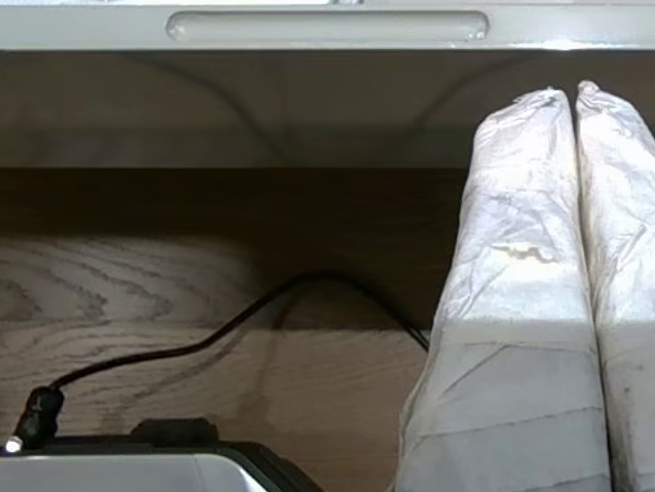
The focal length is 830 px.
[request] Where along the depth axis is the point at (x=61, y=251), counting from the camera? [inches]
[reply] 38.4 in
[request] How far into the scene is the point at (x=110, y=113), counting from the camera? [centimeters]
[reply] 42.5 cm
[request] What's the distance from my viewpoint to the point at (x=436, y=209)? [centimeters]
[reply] 88.8 cm
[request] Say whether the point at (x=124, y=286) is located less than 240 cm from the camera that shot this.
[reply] Yep
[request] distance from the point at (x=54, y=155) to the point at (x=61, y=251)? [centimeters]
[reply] 47.5 cm
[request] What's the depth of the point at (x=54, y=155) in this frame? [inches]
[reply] 20.5 in
